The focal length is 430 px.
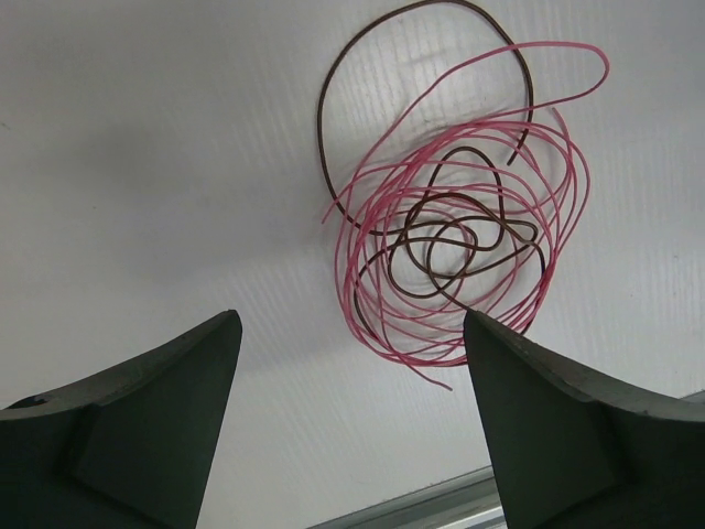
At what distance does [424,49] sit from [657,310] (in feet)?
0.623

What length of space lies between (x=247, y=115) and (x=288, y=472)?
8.04 inches

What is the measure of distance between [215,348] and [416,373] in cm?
13.9

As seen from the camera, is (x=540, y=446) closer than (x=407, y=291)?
Yes

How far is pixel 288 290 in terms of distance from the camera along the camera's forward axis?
0.211 metres

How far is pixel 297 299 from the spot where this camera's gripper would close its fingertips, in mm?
67

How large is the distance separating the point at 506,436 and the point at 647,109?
0.170 metres

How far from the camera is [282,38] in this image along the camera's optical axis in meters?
0.167

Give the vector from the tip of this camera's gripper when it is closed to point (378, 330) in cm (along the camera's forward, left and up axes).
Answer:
(7.5, -2.1, -1.2)

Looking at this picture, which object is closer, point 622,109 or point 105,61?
point 105,61

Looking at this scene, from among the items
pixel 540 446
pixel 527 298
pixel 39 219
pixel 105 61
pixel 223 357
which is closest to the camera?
pixel 540 446

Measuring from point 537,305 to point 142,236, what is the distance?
7.48 inches

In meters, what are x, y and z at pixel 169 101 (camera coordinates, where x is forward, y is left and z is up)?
(0.173, 0.068, 0.068)

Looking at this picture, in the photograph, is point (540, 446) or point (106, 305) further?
point (106, 305)

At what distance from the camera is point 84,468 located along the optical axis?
67 mm

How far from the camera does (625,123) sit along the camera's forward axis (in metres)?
0.190

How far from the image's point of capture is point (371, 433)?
0.254 m

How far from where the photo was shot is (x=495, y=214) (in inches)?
8.00

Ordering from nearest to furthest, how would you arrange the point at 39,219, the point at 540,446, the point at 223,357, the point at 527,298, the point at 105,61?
1. the point at 540,446
2. the point at 223,357
3. the point at 105,61
4. the point at 39,219
5. the point at 527,298

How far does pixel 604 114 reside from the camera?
188mm

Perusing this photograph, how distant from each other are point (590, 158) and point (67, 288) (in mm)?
249

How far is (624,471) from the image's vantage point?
0.060m

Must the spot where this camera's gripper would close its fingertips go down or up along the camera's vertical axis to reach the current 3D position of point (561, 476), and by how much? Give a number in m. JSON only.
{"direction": "down", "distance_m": 0.021}

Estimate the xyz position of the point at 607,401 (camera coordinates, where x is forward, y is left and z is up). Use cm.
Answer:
(7.2, -4.6, -2.2)

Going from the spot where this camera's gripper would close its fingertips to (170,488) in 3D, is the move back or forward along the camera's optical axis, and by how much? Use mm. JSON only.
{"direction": "back", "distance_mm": 52}

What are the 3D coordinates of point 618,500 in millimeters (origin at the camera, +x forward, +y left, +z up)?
(63, -42, -34)

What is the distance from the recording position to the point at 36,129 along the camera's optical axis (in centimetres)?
17.3
